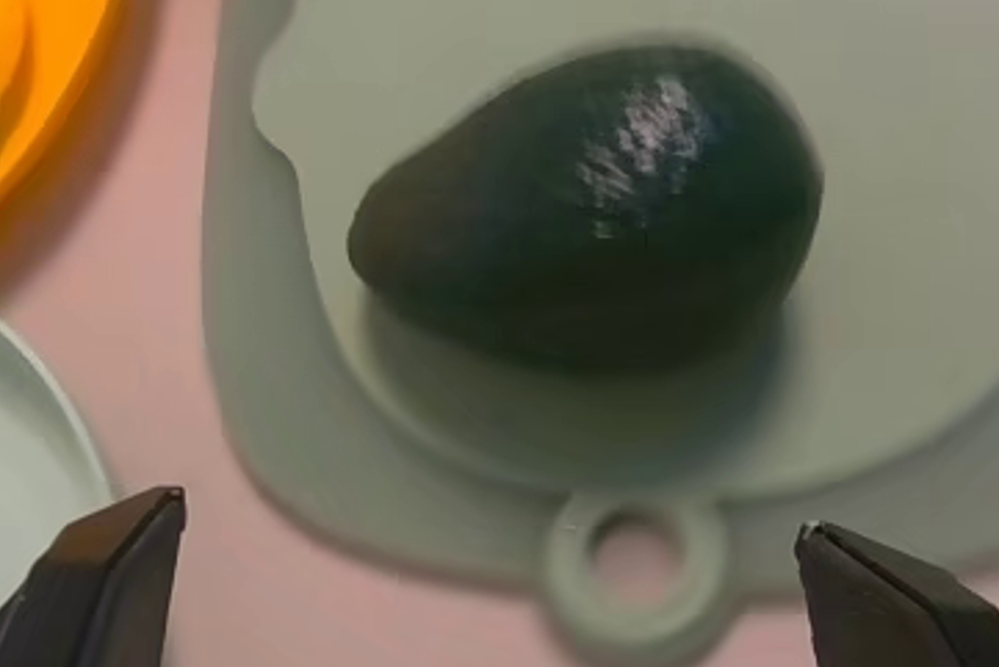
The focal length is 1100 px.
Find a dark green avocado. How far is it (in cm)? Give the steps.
Pixel: (615, 217)
Endpoints: (408, 320), (802, 123)
Span in pixels = sqrt((802 - 408)^2 + (320 - 123)^2) = 441 px
Physical span ≈ 7.4 cm
Distance from the camera = focal length * physical span / span in pixels = 1100 * 7.4 / 441 = 18.5 cm
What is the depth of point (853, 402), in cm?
21.0
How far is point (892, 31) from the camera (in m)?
0.215
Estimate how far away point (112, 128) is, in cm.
30.0
